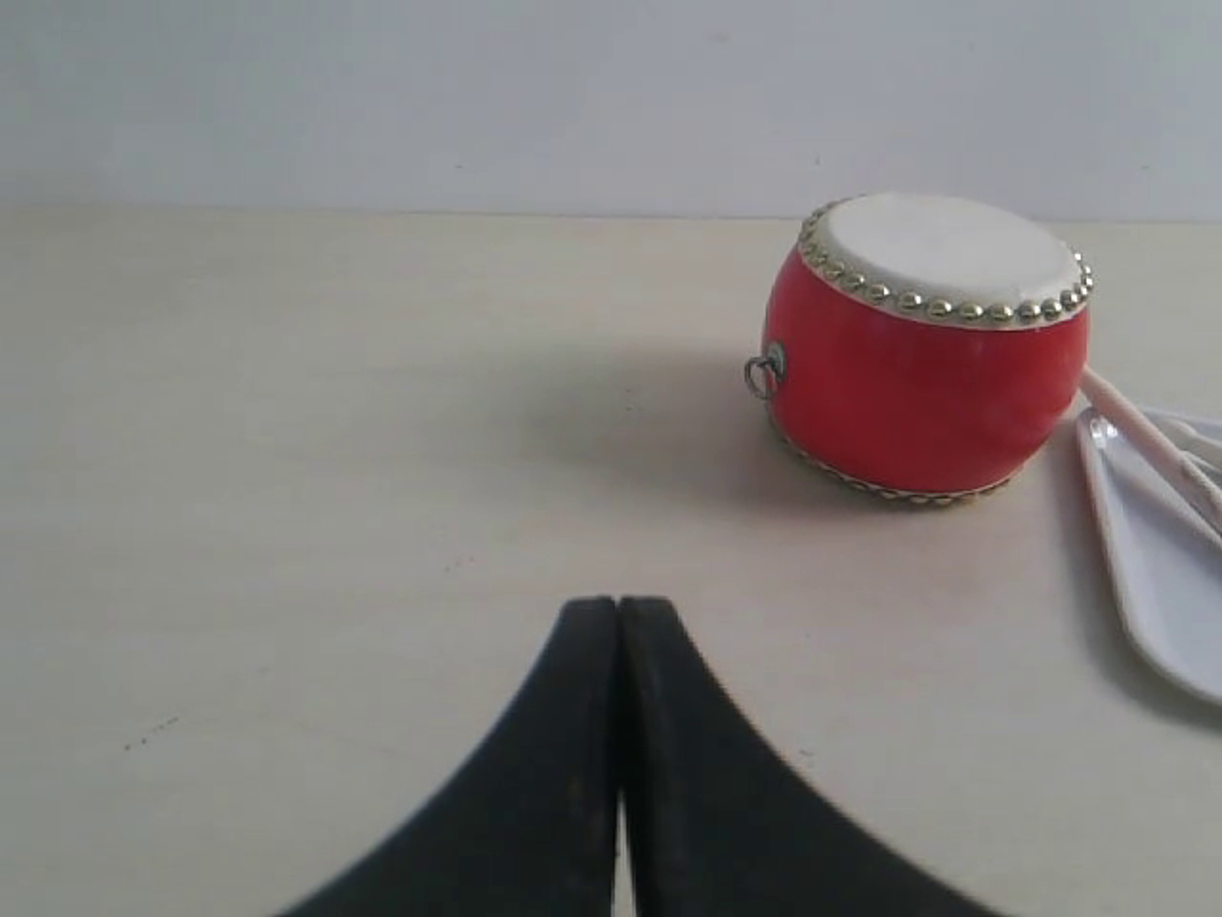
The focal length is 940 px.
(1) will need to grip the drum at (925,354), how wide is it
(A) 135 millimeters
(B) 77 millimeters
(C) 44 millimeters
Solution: A
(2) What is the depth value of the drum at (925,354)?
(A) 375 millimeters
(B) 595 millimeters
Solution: A
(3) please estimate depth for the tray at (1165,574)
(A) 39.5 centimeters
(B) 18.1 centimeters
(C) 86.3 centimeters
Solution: A
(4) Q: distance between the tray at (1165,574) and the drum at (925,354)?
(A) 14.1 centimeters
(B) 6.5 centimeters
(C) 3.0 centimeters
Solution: A
